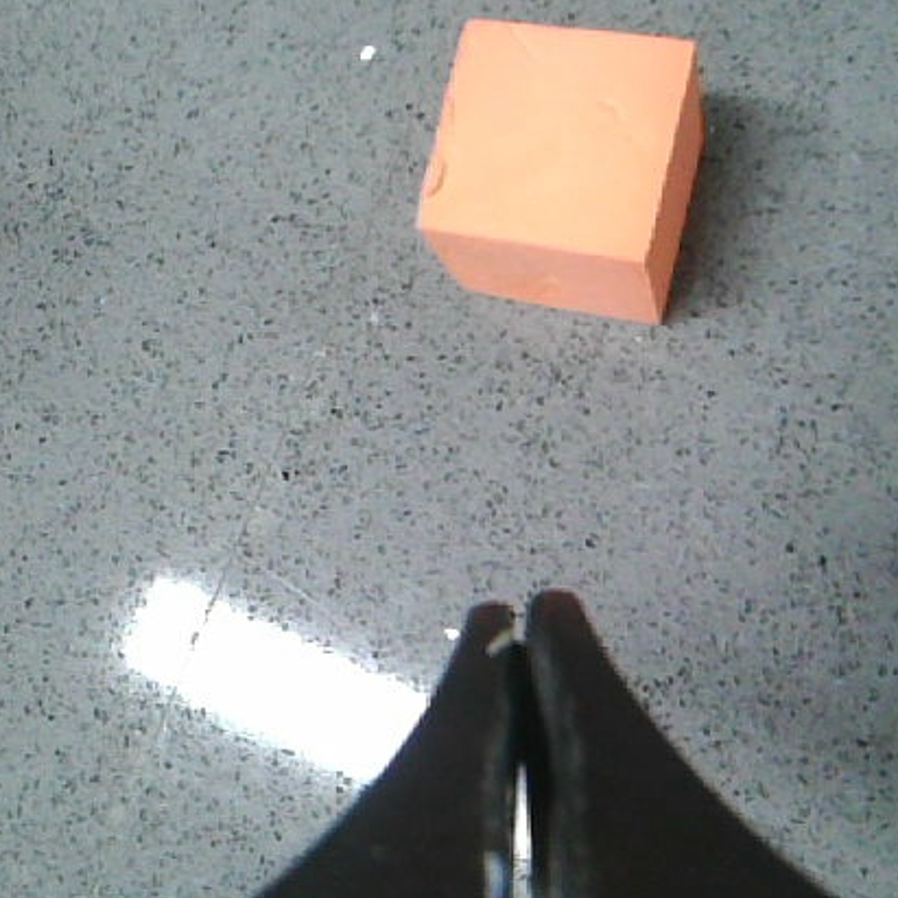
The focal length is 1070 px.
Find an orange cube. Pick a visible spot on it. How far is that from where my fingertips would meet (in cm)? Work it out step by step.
Where the fingertips would meet: pixel (547, 683), depth ≈ 11.7 cm
Orange cube: pixel (566, 145), depth ≈ 27.1 cm
Ahead = object depth - fingertip depth = 27.1 - 11.7 = 15.4 cm
Right of the fingertips ≈ 0.9 cm
Down from the fingertips ≈ -9.3 cm
Straight-line distance = √(ahead² + right² + down²) = √(15.4² + 0.9² + (-9.3)²) = 18.0 cm
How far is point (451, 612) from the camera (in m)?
0.312
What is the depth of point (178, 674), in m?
0.324
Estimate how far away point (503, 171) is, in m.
0.273
